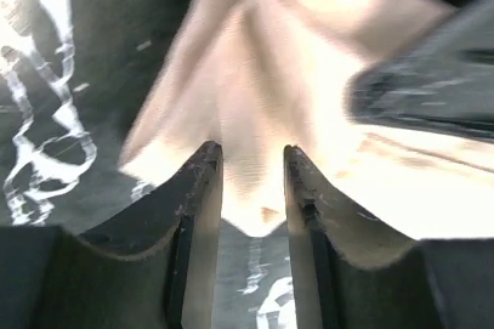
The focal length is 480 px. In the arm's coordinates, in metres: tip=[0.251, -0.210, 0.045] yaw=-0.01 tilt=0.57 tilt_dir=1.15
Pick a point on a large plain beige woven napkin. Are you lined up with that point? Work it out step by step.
Large plain beige woven napkin: pixel (288, 18)
Spot straight below the gripper: (240, 128)
Error right in the image ~ 0.016 m
Error up in the image ~ 0.040 m
Image right, in the arm's axes = (cos(yaw), sin(yaw)) = (cos(-0.01), sin(-0.01)) = (1.000, -0.010)
Image up, in the arm's axes = (-sin(yaw), cos(yaw)) = (0.010, 1.000)
Move = error right * image right + error up * image up = 0.016 * (1.000, -0.010) + 0.040 * (0.010, 1.000) = (0.016, 0.040) m
New position = tip + move = (0.251, -0.210) + (0.016, 0.040) = (0.267, -0.170) m
Distance to move = sqrt(0.016**2 + 0.040**2) = 0.043 m
Lined up (within 0.02 m)? 0.043 >= 0.02, so no
